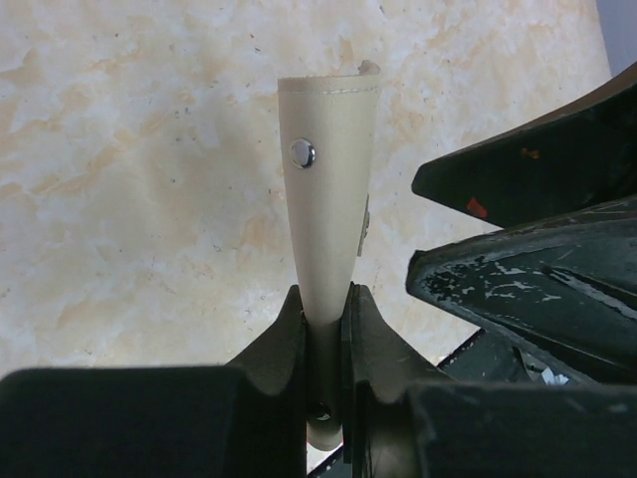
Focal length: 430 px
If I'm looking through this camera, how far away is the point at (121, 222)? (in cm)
I'd say 25.1 cm.
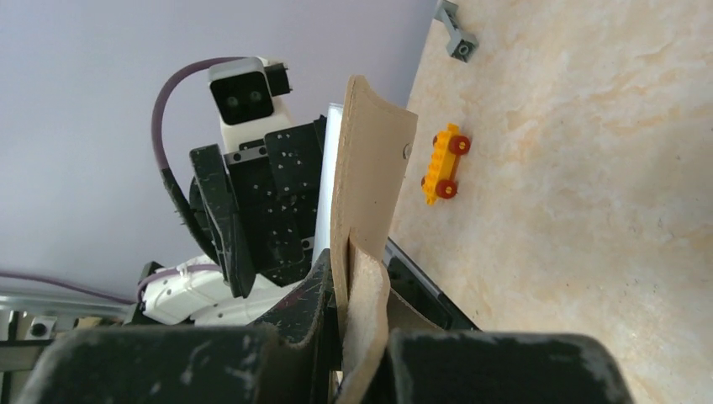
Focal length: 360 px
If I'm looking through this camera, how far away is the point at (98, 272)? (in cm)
I'd say 70.9 cm.
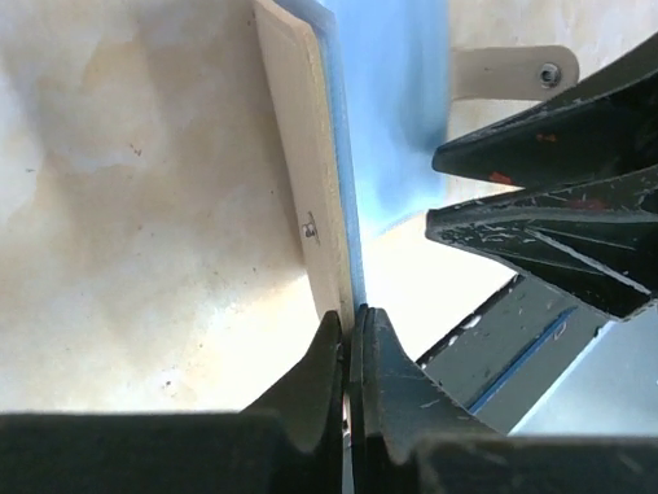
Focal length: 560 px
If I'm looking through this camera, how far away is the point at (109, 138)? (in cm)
I'd say 15.2 cm.
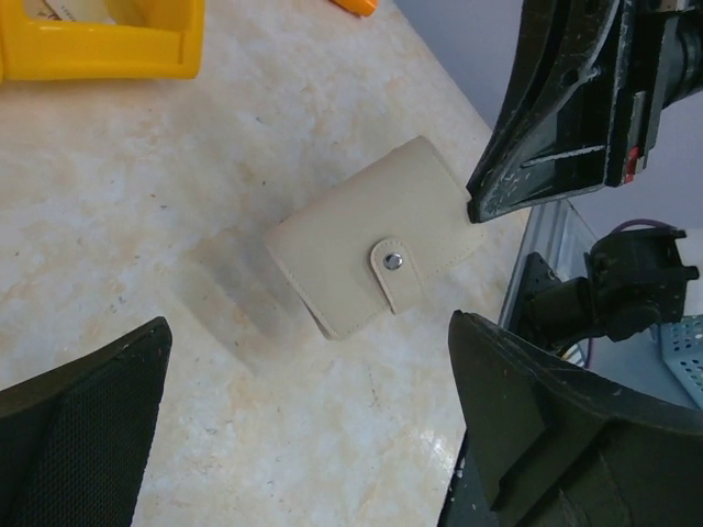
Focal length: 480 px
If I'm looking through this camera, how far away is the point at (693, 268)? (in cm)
I'd say 42.2 cm.
